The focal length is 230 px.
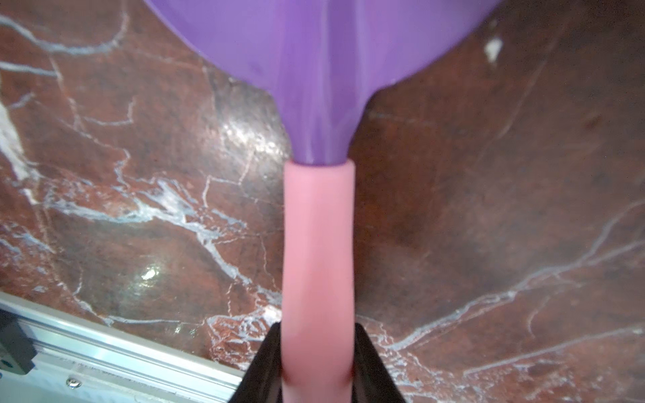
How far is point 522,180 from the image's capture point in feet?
0.20

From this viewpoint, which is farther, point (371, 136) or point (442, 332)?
point (442, 332)

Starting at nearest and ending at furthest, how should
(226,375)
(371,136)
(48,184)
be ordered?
(371,136) < (48,184) < (226,375)

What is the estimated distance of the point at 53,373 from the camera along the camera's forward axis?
17.3 centimetres

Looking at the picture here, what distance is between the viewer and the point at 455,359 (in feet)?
0.35

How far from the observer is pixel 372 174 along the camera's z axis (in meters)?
0.07

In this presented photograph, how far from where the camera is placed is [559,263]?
7.3 cm

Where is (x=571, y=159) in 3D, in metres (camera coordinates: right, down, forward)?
(0.065, -0.010, 0.057)

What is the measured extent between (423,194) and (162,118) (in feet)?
0.26

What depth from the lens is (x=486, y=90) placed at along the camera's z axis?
5.2cm

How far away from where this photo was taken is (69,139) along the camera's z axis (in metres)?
0.07

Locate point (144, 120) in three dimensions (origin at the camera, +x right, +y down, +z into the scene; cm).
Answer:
(-5.0, -2.2, 6.6)

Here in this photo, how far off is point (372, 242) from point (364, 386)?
0.04 m

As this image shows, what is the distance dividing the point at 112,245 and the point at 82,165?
0.118 feet

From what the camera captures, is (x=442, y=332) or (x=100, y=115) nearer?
(x=100, y=115)

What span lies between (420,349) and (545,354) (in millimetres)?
51

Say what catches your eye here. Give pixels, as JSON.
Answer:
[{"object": "purple shovel", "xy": [321, 115]}]

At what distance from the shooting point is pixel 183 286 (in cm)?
10.5
